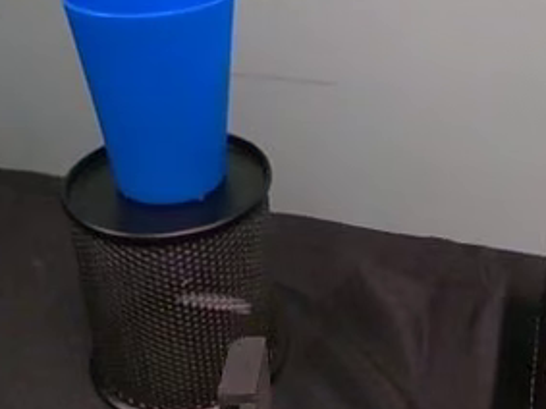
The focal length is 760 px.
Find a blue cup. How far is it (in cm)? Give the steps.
Location: (151, 24)
Endpoints: (87, 84), (228, 84)
Apparent span = 228 - 87 = 141 px
Physical span ~ 5.1 cm
Depth = focal length * physical span / apparent span = 760 * 5.1 / 141 = 27.5 cm
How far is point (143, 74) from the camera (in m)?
0.265
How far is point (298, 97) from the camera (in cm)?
77.2
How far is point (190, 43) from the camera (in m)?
0.265
